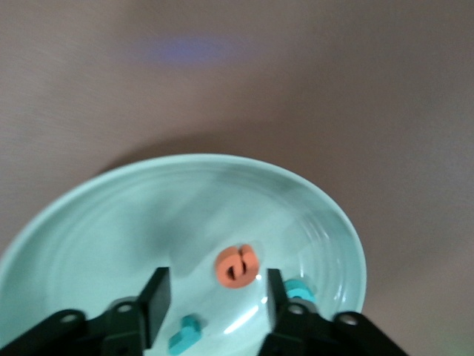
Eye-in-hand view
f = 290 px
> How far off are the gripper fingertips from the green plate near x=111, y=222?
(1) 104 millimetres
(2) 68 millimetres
2
